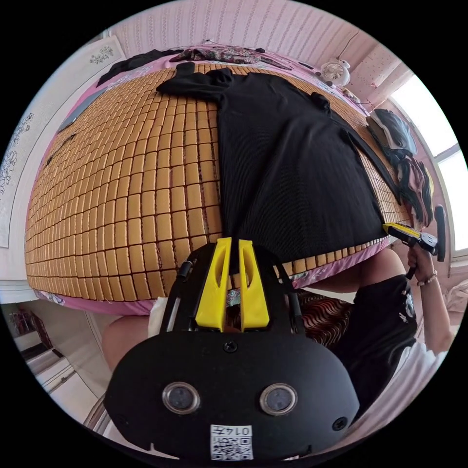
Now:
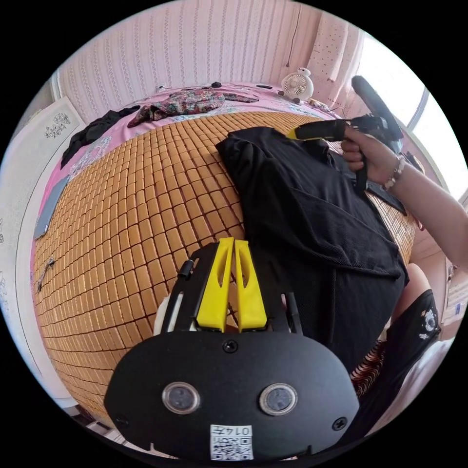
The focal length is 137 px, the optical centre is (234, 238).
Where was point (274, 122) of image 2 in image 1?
[293, 83]
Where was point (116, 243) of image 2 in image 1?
[138, 111]
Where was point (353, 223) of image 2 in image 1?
[330, 149]
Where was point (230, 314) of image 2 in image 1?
[197, 145]
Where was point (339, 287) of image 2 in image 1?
[300, 171]
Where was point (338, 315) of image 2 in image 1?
[294, 191]
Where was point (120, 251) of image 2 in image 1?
[139, 114]
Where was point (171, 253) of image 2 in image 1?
[175, 114]
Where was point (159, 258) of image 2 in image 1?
[165, 116]
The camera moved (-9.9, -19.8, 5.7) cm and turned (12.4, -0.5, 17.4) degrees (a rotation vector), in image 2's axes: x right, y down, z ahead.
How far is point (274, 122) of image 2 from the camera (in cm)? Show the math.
Match in image 1: (293, 83)
Lens distortion: too large to triangulate
Depth by eye ≈ 42.4 cm
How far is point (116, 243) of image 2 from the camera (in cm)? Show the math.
Match in image 1: (138, 111)
Lens distortion: too large to triangulate
Depth by eye ≈ 20.6 cm
